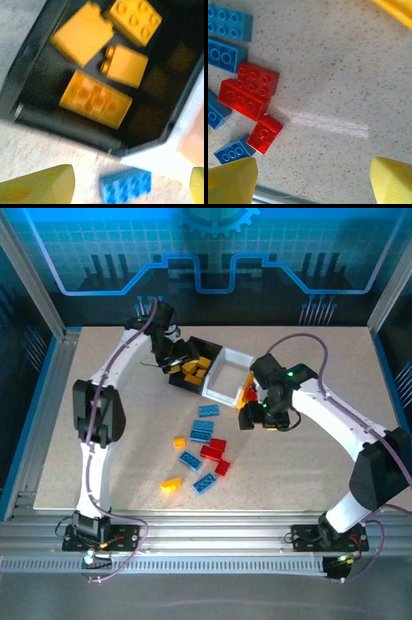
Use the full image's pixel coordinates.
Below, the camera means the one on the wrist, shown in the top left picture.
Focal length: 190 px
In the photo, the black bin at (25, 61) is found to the left of the gripper.
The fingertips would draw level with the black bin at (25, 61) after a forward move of 30mm.
